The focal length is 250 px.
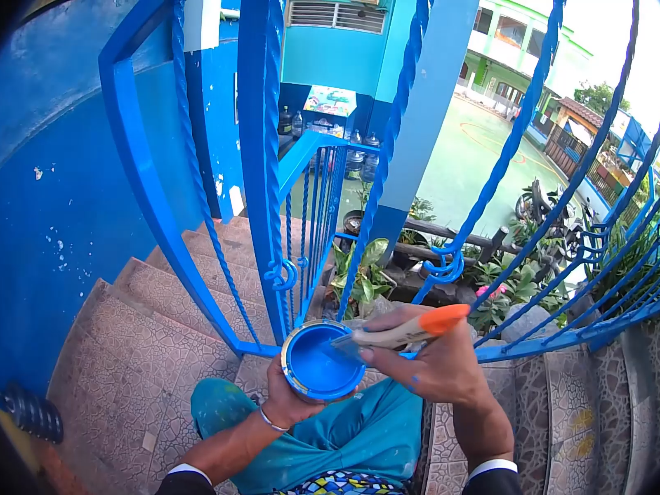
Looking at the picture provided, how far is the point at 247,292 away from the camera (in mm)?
1611

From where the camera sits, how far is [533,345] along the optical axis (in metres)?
0.484

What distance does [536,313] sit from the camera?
2.251 ft

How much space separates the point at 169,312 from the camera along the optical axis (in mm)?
1310

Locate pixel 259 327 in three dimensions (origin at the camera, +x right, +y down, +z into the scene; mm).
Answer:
(-396, 446, 1328)

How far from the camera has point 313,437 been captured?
1.790ft

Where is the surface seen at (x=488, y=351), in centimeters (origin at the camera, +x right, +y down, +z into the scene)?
(41.3, 28.0, 53.2)

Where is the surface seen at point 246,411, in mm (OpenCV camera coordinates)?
(-163, 312, 391)

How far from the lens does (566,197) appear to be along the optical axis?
18.9 cm

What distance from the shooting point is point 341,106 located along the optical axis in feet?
10.678

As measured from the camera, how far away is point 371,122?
4.307m

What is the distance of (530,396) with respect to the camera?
48.9 cm
